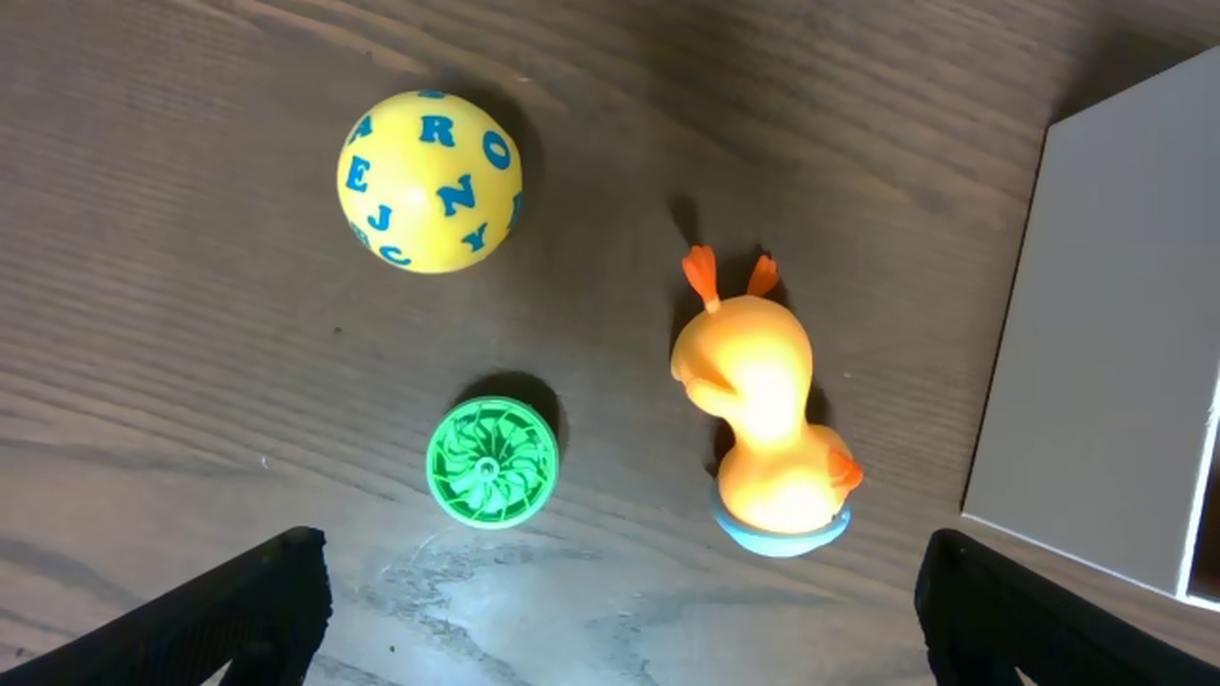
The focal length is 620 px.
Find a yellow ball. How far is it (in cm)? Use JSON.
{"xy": [429, 161], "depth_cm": 20.2}
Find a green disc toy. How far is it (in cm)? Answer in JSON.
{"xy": [492, 448], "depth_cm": 24.0}
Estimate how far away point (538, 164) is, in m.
0.269
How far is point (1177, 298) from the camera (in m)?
0.201
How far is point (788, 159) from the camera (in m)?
0.278
